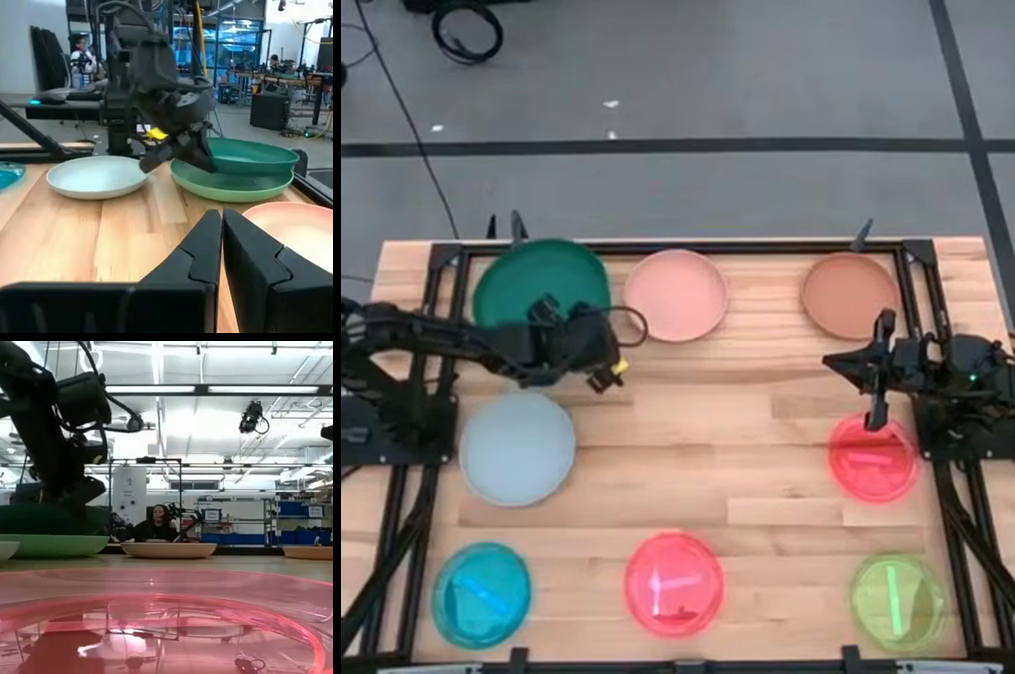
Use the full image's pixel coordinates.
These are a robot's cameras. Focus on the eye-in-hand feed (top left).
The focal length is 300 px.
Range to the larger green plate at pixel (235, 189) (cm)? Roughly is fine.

Close to 53 centimeters.

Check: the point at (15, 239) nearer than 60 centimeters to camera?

Yes.

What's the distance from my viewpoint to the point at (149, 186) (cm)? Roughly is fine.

60 centimeters, roughly.

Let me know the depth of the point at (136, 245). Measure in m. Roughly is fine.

Somewhere near 0.41 meters.

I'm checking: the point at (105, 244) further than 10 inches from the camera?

Yes.

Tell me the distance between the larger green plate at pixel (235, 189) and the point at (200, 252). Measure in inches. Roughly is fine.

Looks like 19 inches.

